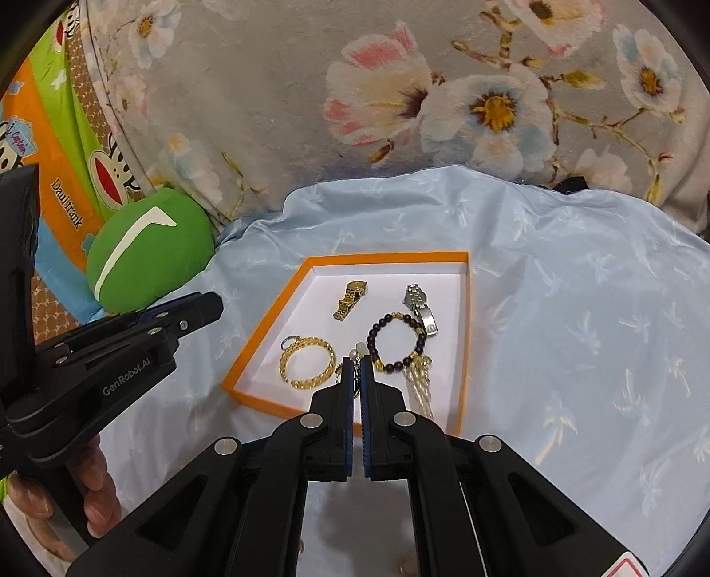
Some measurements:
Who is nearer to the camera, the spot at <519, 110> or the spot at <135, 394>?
Looks like the spot at <135, 394>.

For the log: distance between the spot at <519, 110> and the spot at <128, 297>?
Around 79.4 cm.

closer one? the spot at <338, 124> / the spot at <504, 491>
The spot at <504, 491>, by the look of it.

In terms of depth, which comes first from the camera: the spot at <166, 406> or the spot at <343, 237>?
Pretty sure it's the spot at <166, 406>.

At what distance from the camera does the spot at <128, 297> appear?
It's about 44.3 cm away.

